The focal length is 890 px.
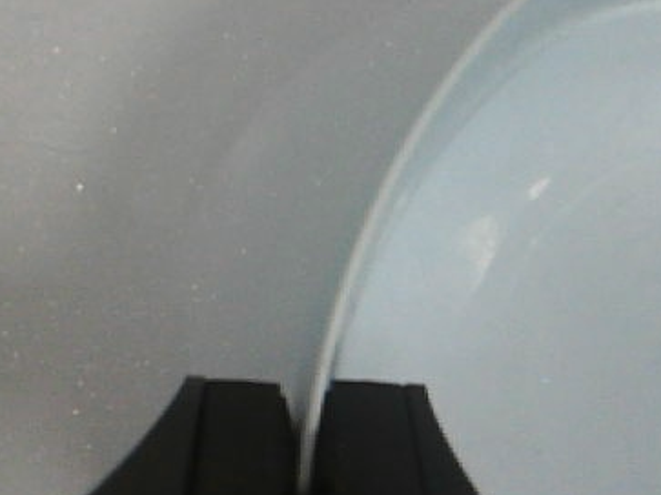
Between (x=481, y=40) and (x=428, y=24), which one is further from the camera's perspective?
(x=428, y=24)

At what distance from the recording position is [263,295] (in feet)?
0.517

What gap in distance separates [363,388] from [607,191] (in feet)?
0.231

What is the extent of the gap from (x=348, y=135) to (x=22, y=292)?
0.204 feet

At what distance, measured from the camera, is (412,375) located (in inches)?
5.62

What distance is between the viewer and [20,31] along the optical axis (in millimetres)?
140

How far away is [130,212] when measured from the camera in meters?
0.148

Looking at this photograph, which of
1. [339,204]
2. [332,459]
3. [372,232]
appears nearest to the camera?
[332,459]

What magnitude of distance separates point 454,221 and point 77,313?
0.209ft

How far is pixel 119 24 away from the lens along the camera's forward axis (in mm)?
146

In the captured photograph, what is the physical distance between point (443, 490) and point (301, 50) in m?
0.090

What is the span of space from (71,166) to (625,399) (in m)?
0.106

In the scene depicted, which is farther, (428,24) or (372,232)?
(428,24)

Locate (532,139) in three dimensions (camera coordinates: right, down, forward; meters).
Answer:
(0.034, -0.018, 0.151)

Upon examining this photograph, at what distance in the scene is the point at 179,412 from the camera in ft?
0.334

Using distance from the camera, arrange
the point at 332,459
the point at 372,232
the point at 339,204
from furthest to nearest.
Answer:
the point at 339,204 > the point at 372,232 > the point at 332,459

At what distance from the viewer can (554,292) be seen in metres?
0.156

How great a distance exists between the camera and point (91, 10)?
0.144 metres

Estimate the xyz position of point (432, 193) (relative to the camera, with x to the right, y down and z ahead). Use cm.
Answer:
(1.6, -0.9, 14.3)

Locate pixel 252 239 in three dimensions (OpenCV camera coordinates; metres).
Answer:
(-0.014, -0.001, 0.156)

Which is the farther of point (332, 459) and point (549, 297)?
point (549, 297)

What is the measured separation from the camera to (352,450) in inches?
3.83
